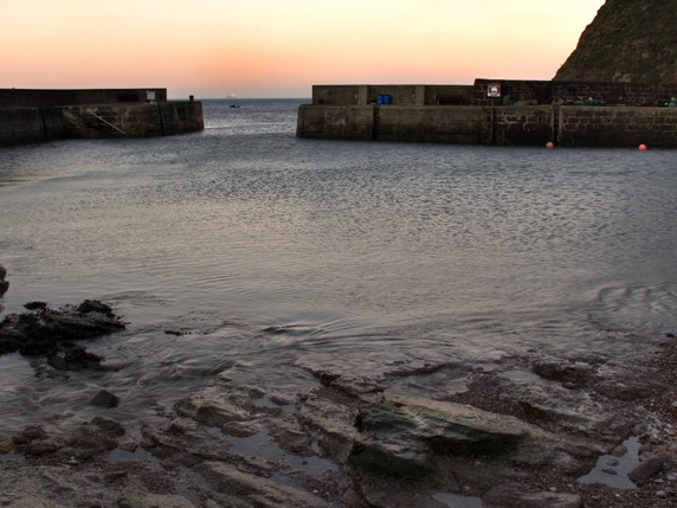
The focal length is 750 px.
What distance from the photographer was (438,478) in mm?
4172

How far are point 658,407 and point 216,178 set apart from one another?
64.8 feet

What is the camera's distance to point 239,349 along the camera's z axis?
6.47 meters

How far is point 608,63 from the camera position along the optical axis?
59.1 meters

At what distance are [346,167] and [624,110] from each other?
12328 millimetres

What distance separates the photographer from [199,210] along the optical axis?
1593cm

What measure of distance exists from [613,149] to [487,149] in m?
4.98

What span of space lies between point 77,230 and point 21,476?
30.6ft

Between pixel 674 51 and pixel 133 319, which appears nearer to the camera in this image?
pixel 133 319

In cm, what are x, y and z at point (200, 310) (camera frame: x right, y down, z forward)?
(-143, 59, 774)

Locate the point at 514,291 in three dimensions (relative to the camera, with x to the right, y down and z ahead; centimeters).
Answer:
(201, 43, 874)

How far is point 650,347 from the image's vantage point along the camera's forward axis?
21.7 ft

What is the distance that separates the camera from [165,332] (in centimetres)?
694

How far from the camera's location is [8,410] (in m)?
5.13

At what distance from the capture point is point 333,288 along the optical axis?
8.83m

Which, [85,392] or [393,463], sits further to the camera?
[85,392]

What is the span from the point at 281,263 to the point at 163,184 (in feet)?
40.2

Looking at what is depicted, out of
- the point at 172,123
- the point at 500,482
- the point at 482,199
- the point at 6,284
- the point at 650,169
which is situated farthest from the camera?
the point at 172,123

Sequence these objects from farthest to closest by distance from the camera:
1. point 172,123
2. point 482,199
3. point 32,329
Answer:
point 172,123 > point 482,199 > point 32,329

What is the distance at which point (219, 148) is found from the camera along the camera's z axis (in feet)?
126

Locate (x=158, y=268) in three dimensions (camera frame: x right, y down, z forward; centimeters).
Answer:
(-238, 19, 980)

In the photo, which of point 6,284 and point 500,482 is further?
point 6,284

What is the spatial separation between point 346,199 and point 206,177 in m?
7.71
